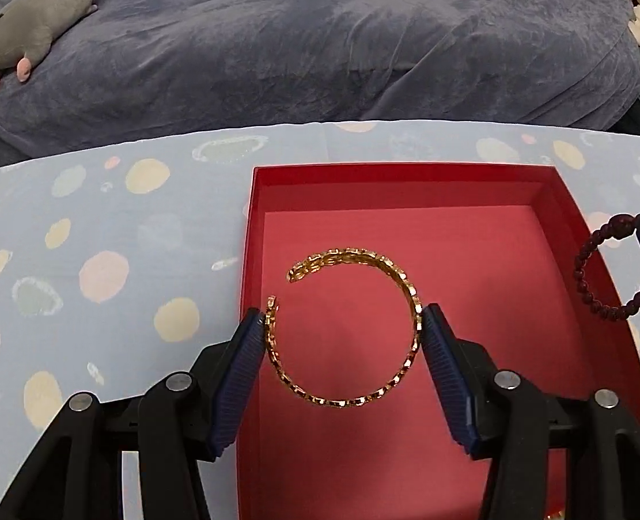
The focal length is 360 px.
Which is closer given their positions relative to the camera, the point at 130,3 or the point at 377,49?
the point at 377,49

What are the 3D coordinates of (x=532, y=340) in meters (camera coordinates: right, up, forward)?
(0.150, -0.062, 0.217)

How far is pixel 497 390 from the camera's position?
72 millimetres

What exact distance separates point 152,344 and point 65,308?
3.59 inches

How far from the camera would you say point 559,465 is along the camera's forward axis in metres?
0.165

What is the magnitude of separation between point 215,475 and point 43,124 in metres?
0.876

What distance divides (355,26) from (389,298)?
62.6 centimetres

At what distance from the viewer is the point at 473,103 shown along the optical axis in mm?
745

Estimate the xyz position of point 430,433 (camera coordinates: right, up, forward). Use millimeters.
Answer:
(65, -108, 191)

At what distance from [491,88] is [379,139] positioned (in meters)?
0.599

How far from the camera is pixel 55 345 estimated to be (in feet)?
0.704

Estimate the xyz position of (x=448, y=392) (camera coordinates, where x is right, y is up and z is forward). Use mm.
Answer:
(34, -37, 88)

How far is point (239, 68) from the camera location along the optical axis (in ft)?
2.063

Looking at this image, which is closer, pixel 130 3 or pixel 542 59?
pixel 542 59

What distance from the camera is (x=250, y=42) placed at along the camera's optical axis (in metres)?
0.605

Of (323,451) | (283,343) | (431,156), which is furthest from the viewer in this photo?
(431,156)

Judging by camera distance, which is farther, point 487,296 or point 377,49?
point 377,49

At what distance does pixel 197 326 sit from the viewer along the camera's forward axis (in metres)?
0.230

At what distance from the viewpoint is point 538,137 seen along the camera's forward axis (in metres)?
0.335

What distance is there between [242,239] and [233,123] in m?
0.557

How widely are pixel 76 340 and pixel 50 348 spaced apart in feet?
0.094

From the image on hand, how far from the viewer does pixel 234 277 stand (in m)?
0.250

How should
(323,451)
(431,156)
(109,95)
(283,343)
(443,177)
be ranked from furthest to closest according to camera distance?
(109,95), (431,156), (443,177), (283,343), (323,451)
